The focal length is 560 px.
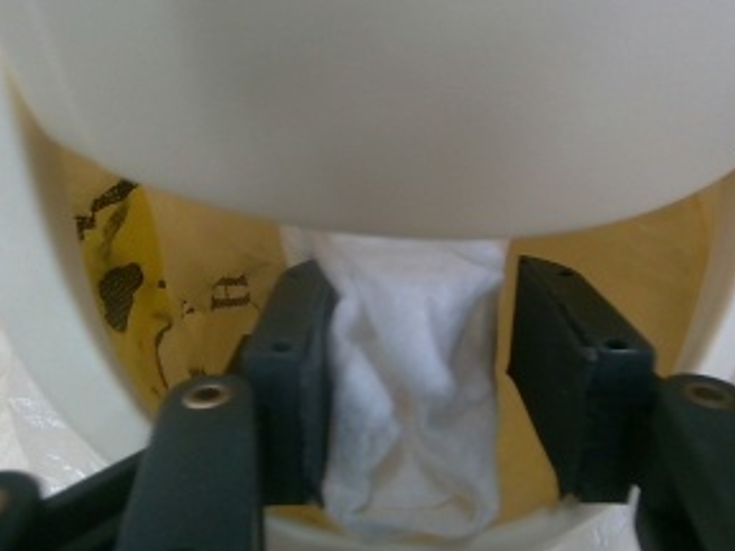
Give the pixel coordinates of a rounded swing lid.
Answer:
(394, 77)

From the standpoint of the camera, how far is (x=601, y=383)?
73 mm

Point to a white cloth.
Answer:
[412, 383]

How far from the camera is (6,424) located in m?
0.20

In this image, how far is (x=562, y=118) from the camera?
0.07m

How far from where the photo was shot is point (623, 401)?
0.242 ft

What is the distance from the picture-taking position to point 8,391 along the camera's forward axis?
8.21 inches

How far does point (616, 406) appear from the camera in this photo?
74mm
